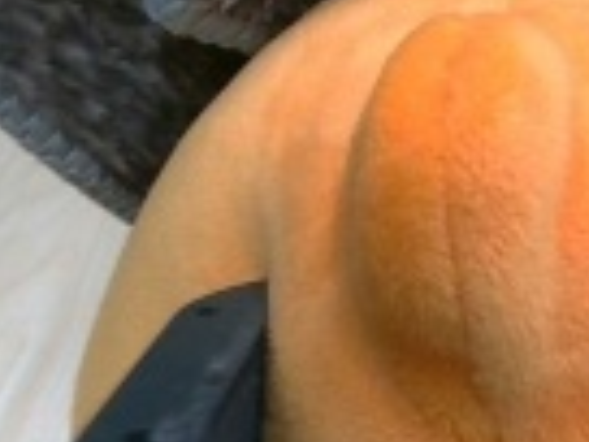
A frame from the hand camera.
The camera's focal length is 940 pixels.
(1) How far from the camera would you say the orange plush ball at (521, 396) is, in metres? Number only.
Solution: 0.073
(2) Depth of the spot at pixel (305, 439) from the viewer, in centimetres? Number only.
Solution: 8.2
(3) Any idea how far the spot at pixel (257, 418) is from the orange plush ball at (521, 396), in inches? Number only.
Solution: 1.0
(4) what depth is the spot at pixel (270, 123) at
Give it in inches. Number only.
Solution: 3.7
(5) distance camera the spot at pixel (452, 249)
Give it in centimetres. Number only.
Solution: 7.4
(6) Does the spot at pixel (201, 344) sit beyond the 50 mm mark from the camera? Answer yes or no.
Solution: yes
